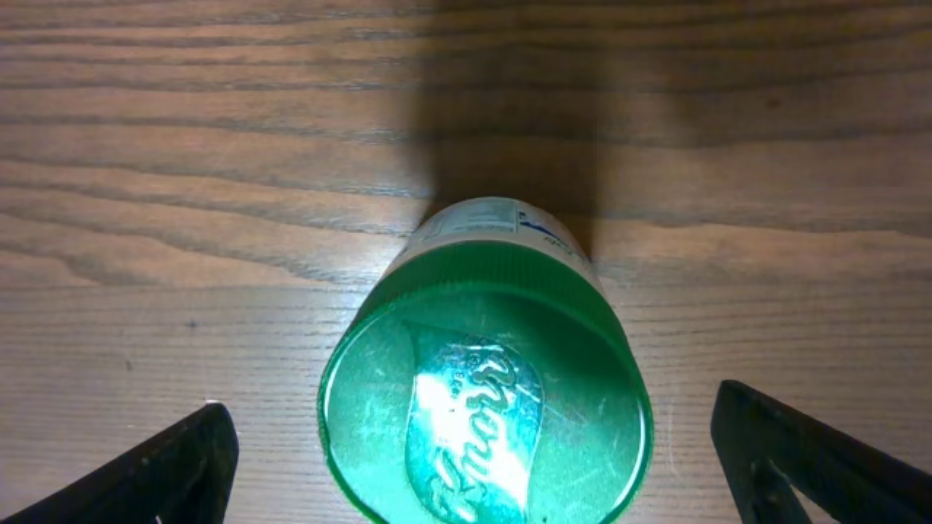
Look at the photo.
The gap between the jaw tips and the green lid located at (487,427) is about 0.7 centimeters.
